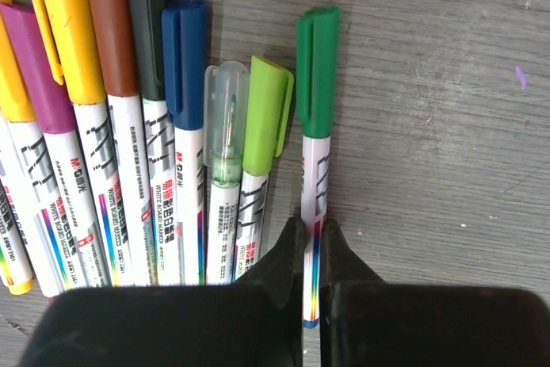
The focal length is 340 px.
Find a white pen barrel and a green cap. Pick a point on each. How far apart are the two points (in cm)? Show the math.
White pen barrel: pixel (93, 124), depth ≈ 12.3 cm
Green cap: pixel (319, 20), depth ≈ 10.3 cm
Gap in the image plane ≈ 8.7 cm
Depth gap = 12.3 - 10.3 = 2.0 cm
Distance = sqrt(gap in the image plane^2 + depth gap^2) = sqrt(8.7^2 + 2.0^2) = 8.9 cm
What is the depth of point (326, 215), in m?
0.149
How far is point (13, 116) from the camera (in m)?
0.121
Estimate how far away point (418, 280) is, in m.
0.164
